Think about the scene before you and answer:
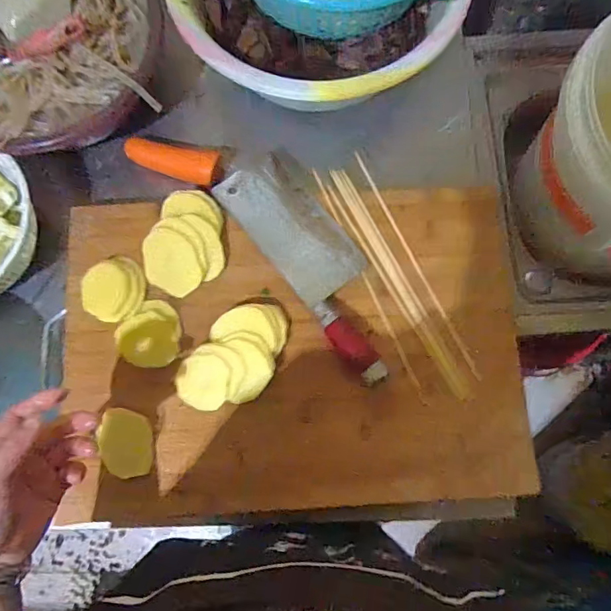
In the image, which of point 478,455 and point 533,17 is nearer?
point 478,455

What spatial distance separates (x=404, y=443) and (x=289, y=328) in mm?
179

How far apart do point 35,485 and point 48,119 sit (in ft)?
1.316

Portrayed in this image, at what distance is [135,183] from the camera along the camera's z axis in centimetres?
64.9

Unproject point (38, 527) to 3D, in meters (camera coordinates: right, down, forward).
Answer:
(-0.215, 0.178, 0.374)

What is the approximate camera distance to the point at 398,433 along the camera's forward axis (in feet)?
1.693

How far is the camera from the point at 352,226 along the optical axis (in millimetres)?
558

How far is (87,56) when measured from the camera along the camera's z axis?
0.517 metres

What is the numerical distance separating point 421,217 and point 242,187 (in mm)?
221

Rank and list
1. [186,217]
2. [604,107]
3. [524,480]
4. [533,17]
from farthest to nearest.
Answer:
[533,17] > [604,107] > [186,217] > [524,480]

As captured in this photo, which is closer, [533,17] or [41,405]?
[41,405]

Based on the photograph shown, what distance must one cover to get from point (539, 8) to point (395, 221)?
2.132 ft

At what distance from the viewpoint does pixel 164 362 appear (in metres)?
0.532

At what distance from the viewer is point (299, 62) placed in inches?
22.52

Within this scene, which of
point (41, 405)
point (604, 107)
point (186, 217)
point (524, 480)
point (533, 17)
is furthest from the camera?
point (533, 17)

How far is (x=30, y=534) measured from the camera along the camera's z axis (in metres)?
0.368

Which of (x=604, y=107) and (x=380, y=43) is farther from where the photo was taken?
(x=604, y=107)

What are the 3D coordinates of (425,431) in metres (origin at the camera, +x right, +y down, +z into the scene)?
(0.132, 0.138, 0.514)

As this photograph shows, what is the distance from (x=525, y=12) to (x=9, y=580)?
1.133m

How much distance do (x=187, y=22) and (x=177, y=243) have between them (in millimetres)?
256

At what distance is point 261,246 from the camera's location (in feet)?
1.825

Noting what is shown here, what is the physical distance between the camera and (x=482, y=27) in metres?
0.909

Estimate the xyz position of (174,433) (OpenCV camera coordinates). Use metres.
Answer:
(-0.145, 0.142, 0.518)
